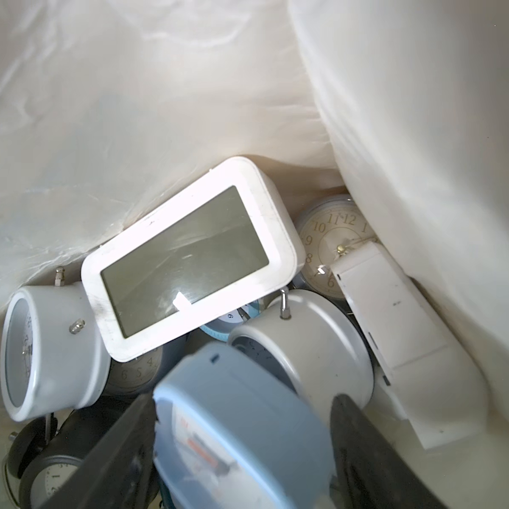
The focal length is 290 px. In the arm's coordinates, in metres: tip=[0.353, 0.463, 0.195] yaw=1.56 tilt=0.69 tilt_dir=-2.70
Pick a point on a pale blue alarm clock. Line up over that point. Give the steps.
Pale blue alarm clock: pixel (241, 441)
Where the gripper would land: (257, 398)
Error right in the image ≈ -0.002 m
Error up in the image ≈ -0.008 m
Image right, in the arm's axes = (cos(yaw), sin(yaw)) = (cos(1.56), sin(1.56)) = (0.011, 1.000)
Image up, in the arm's axes = (-sin(yaw), cos(yaw)) = (-1.000, 0.011)
Move = error right * image right + error up * image up = -0.002 * (0.011, 1.000) + (-0.008) * (-1.000, 0.011) = (0.008, -0.002) m
Goal = tip + move = (0.353, 0.463) + (0.008, -0.002) = (0.361, 0.461) m
Distance to move = sqrt(0.008^2 + (-0.002)^2) = 0.008 m
Lined up already (within 0.02 m)? 0.008 < 0.02, so yes
